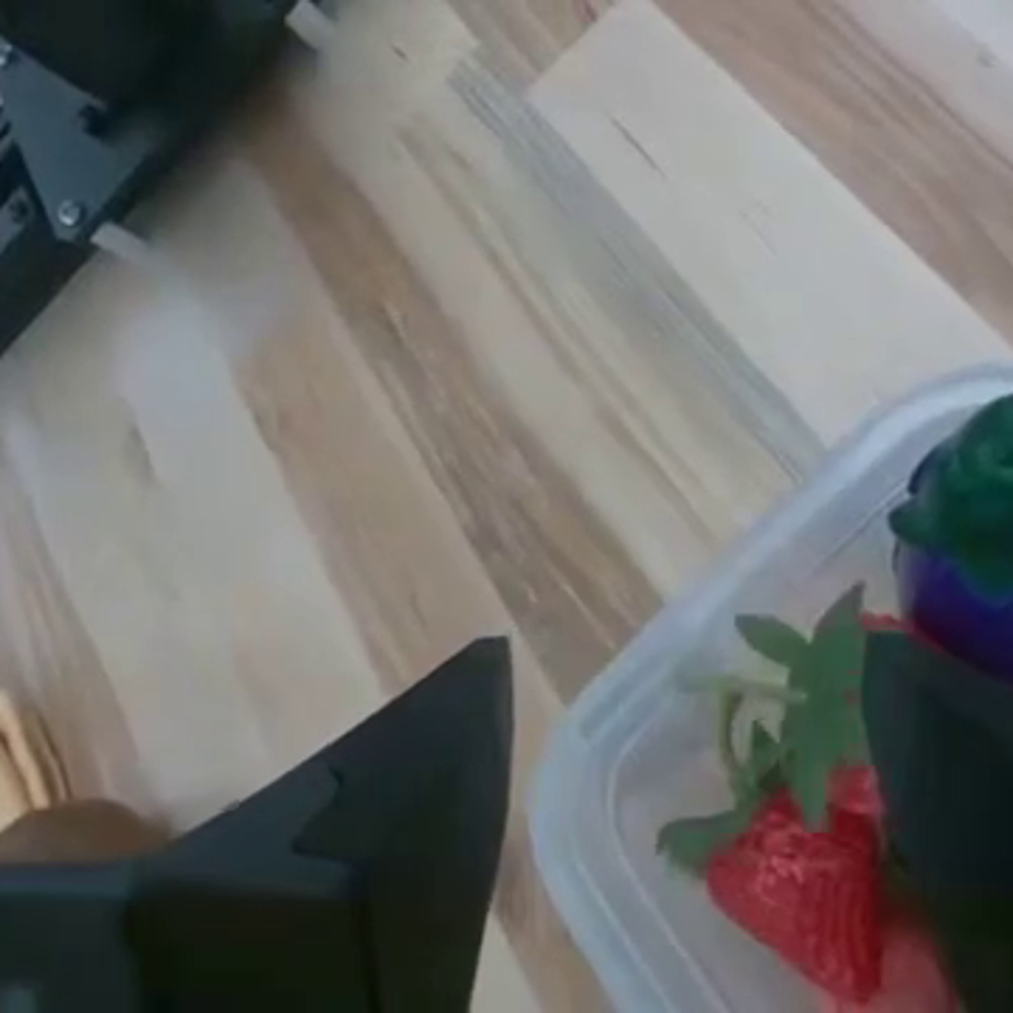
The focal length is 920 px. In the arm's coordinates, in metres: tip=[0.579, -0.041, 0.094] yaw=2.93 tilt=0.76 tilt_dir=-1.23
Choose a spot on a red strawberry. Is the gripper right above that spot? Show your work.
Red strawberry: at (797, 876)
Where the gripper would land: (799, 695)
Error right in the image ≈ -0.002 m
Error up in the image ≈ -0.029 m
Image right, in the arm's axes = (cos(yaw), sin(yaw)) = (cos(2.93), sin(2.93)) = (-0.978, 0.210)
Image up, in the arm's axes = (-sin(yaw), cos(yaw)) = (-0.210, -0.978)
Move = error right · image right + error up · image up = -0.002 · (-0.978, 0.210) + (-0.029) · (-0.210, -0.978) = (0.008, 0.028) m
New position = tip + move = (0.579, -0.041) + (0.008, 0.028) = (0.587, -0.013) m
Length of the move = √(0.008² + 0.028²) = 0.029 m
Lined up (within 0.02 m)? 0.029 ≥ 0.02, so no
